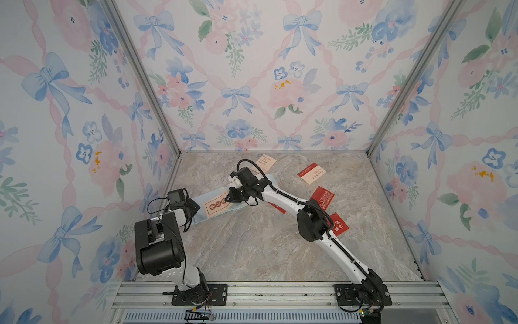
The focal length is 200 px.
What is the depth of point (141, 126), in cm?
91.8
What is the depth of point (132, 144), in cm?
84.8
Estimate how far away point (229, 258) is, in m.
0.846
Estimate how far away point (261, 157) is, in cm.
120.0
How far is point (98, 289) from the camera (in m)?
0.673
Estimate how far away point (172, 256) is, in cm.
46.7
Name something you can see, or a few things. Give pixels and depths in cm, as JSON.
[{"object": "aluminium base rail", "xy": [123, 295], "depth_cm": 76.5}]
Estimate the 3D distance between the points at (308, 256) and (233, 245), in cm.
32.5
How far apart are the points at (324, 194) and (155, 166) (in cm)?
88.0
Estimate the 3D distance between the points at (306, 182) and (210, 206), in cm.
51.7
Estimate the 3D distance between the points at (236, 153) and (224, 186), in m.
0.256
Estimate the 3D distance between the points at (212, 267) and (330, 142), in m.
0.926
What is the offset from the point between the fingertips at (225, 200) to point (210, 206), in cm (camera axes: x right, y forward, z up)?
-7.4, 0.5, -3.0
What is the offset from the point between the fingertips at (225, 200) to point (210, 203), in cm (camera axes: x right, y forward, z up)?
-7.7, 1.3, -1.9
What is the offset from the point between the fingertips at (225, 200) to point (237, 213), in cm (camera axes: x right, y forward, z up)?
6.3, -1.1, -6.1
